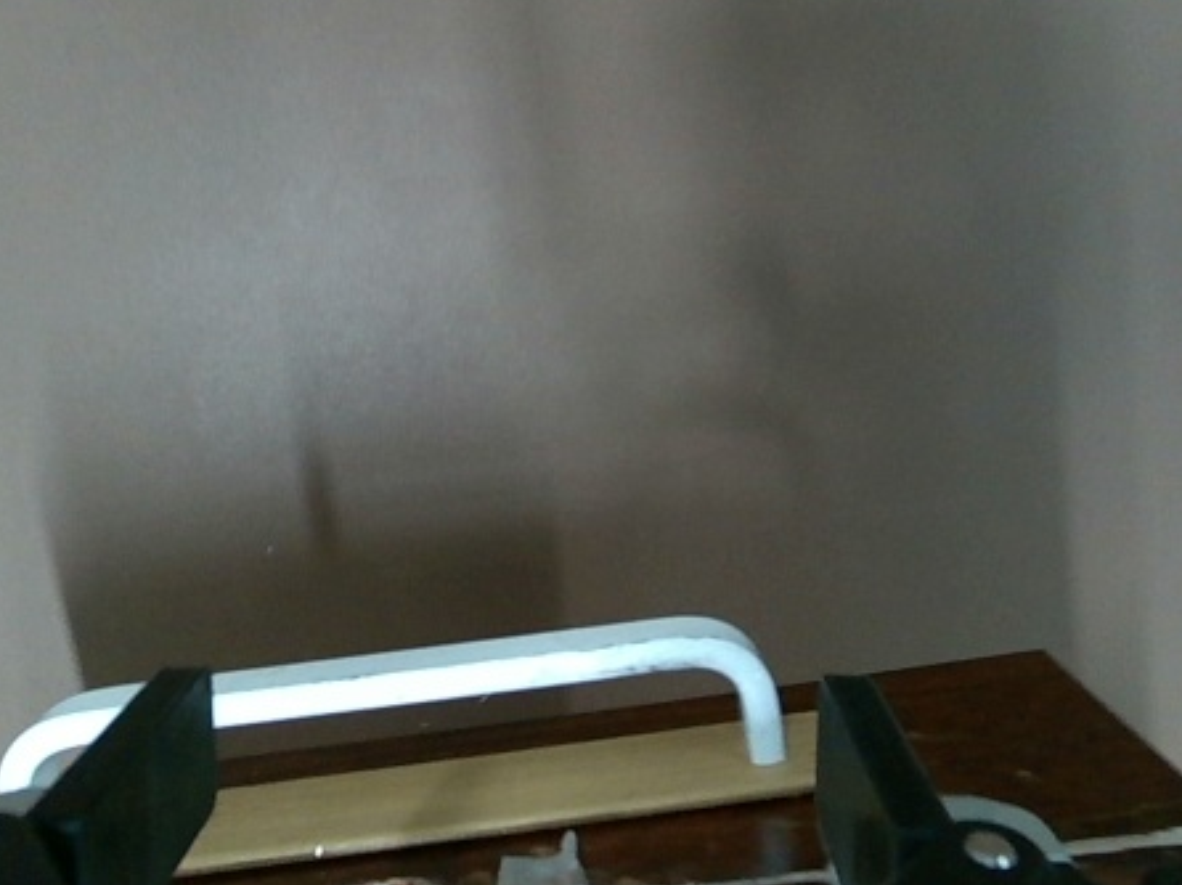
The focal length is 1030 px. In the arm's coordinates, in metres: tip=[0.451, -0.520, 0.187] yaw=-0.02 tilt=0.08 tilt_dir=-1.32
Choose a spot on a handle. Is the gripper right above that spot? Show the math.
Handle: pixel (404, 682)
Spot straight below the gripper: (540, 396)
Error right in the picture ≈ -0.028 m
Error up in the picture ≈ -0.027 m
Picture right, in the arm's axes = (cos(yaw), sin(yaw)) = (cos(-0.02), sin(-0.02)) = (1.000, -0.020)
Picture up, in the arm's axes = (-sin(yaw), cos(yaw)) = (0.020, 1.000)
Move = error right · picture right + error up · picture up = -0.028 · (1.000, -0.020) + (-0.027) · (0.020, 1.000) = (-0.029, -0.026) m
Goal = tip + move = (0.451, -0.520) + (-0.029, -0.026) = (0.422, -0.546) m
Length of the move = √((-0.029)² + (-0.026)²) = 0.039 m
Lined up (within 0.02 m)? 0.039 ≥ 0.02, so no
